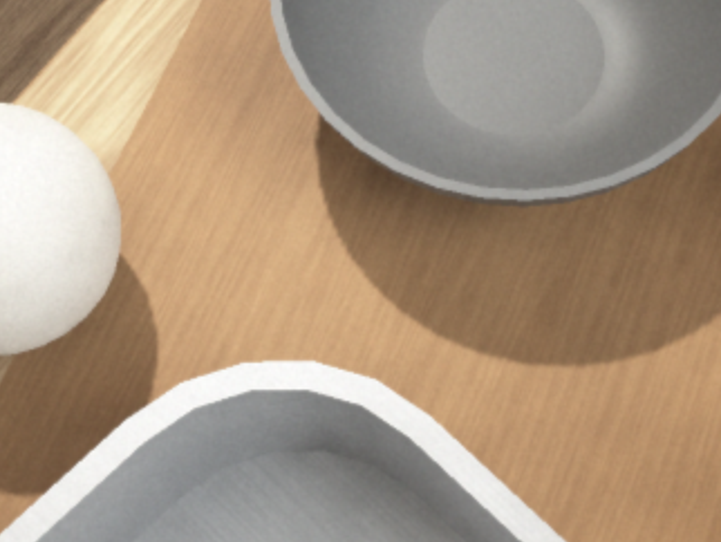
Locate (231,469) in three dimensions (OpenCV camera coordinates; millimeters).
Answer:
(-35, 53, 443)

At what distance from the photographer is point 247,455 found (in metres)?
0.440

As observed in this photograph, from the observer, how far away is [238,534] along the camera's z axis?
0.436 m

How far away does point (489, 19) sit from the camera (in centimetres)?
49.3

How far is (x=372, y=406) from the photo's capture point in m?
0.393

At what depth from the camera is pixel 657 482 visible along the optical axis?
17.20 inches

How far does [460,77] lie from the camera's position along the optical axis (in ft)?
1.592

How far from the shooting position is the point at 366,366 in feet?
1.494

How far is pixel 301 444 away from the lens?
1.436ft

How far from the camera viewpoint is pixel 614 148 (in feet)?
1.524
